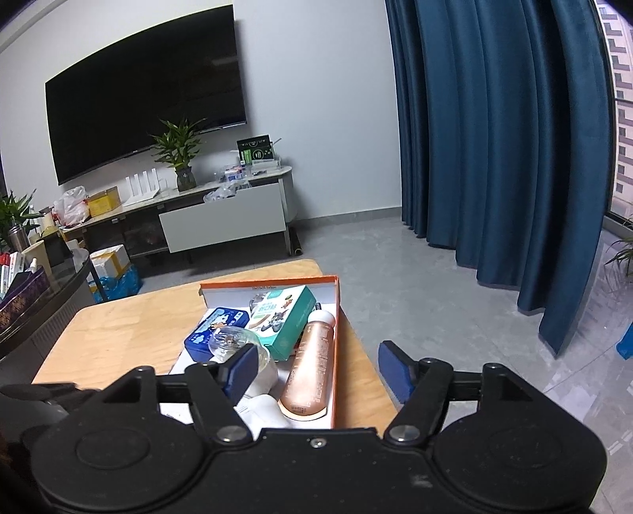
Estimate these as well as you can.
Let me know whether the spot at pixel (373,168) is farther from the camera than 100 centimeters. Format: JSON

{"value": true}

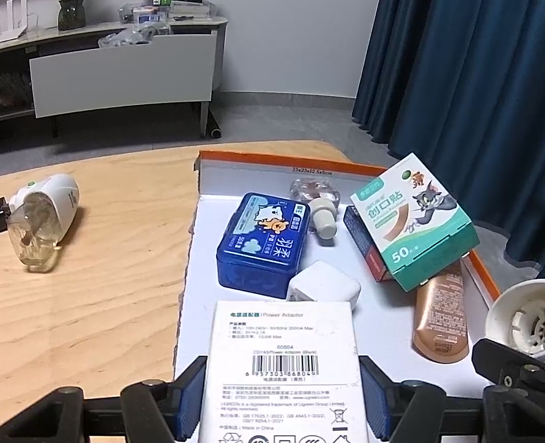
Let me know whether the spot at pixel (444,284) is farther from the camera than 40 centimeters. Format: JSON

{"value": false}

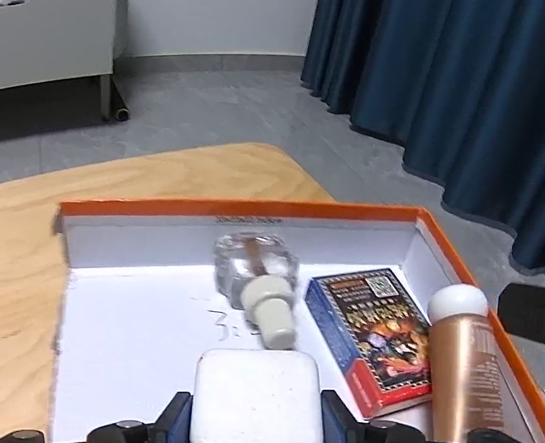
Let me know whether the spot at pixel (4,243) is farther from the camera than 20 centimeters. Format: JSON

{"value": true}

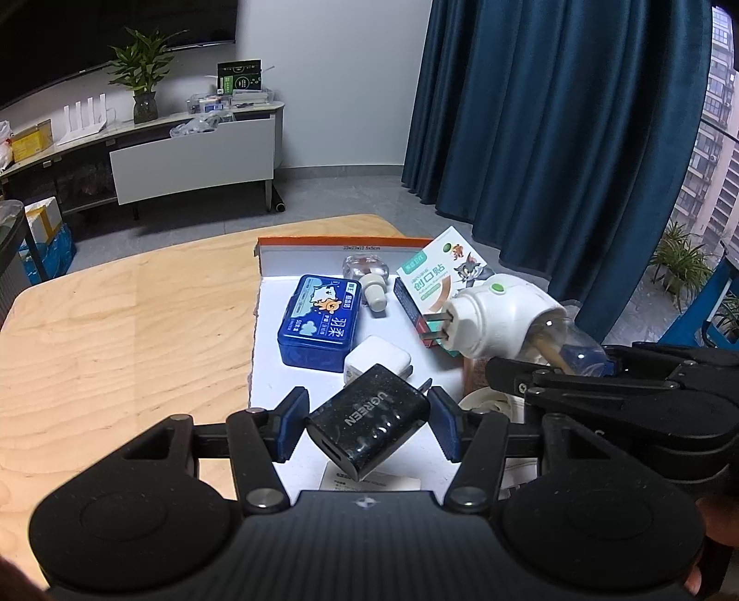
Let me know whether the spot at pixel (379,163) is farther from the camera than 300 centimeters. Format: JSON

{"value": false}

